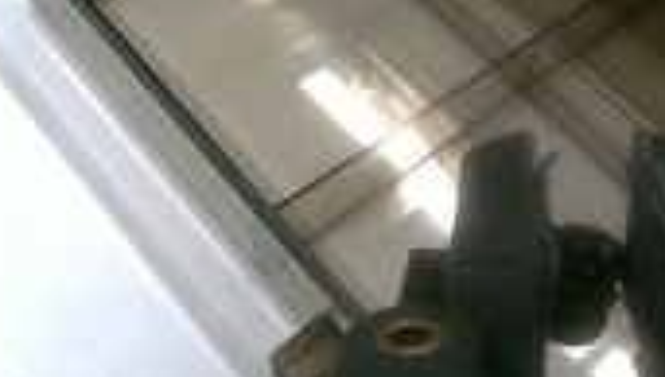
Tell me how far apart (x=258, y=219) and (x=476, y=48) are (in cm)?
7.5

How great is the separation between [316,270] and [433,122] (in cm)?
4.9

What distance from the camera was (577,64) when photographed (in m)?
0.177

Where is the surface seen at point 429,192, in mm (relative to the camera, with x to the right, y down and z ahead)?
(19, 1, 162)

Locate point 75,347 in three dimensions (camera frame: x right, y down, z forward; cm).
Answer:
(-4.0, 2.6, 14.9)

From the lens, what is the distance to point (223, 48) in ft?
0.589

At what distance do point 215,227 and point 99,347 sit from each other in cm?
2.8

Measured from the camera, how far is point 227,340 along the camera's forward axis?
0.149m

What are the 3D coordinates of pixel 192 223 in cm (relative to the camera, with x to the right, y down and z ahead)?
(-2.4, 0.6, 16.0)

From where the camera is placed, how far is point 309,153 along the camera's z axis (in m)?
0.167

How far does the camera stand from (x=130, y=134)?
0.170 m

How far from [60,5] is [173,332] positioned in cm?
6.0

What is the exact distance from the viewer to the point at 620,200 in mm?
160

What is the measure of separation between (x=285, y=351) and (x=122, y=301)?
3.7 cm

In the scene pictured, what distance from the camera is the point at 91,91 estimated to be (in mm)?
175

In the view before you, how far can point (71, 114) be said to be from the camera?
17.2cm

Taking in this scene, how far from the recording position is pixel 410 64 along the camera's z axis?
178mm

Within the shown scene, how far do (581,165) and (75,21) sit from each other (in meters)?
0.096
